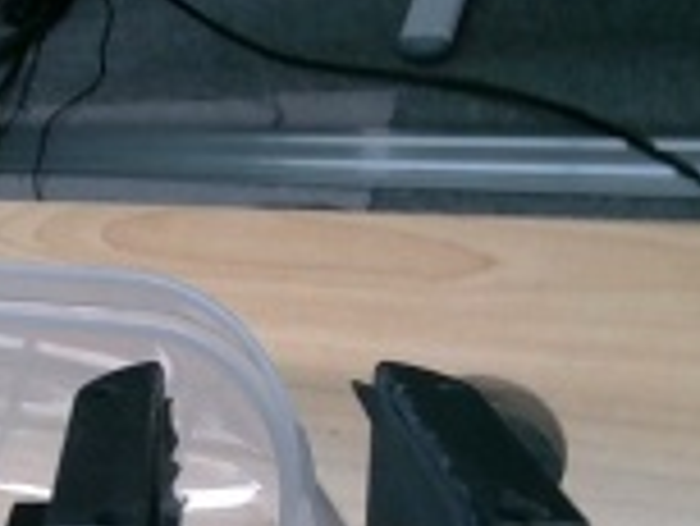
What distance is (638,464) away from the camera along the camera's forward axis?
0.887 ft

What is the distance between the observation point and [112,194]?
52.10 inches

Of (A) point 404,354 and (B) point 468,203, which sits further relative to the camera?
(B) point 468,203

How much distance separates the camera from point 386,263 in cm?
32.7

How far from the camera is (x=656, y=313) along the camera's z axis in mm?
299

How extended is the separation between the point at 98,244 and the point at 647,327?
18.4cm

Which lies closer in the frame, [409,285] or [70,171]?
[409,285]

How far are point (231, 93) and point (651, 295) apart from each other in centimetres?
115.6

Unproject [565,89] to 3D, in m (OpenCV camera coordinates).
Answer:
(0.253, -0.207, 1.301)

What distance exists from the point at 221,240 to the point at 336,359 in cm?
6.7

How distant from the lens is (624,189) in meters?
1.19

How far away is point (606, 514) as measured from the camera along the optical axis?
0.26m

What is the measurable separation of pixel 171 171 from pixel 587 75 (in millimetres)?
533

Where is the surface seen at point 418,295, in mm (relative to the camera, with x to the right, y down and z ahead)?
(20, 11, 316)

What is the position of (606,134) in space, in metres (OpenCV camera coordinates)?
(0.289, -0.144, 1.241)

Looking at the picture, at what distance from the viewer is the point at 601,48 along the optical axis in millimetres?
1336

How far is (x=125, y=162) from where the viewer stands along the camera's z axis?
1.36 m

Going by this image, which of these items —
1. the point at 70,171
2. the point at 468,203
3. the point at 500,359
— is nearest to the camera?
the point at 500,359

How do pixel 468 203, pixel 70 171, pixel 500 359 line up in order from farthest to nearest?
pixel 70 171 > pixel 468 203 > pixel 500 359

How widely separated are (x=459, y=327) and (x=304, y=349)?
1.86 inches

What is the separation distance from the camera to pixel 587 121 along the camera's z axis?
1257 mm

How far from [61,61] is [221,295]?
129.9cm
